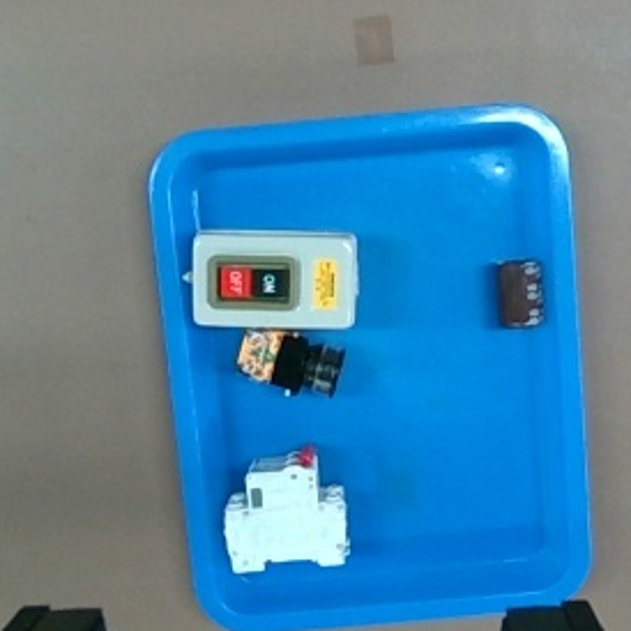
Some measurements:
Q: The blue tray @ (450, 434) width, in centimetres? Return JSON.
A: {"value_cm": 26.2}
